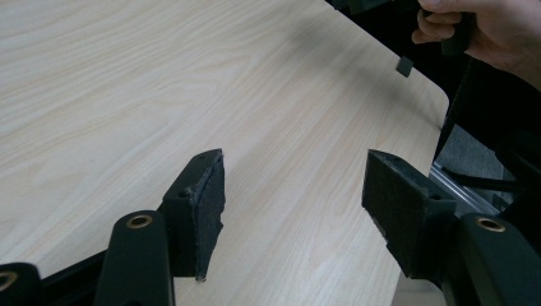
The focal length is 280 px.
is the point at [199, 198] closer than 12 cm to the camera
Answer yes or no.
Yes.
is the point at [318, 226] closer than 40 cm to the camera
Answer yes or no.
Yes.
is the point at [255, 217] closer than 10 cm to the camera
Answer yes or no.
No.
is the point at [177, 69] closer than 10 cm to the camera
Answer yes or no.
No.
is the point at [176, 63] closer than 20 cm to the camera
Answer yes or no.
No.
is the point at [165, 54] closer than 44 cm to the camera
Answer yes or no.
Yes.
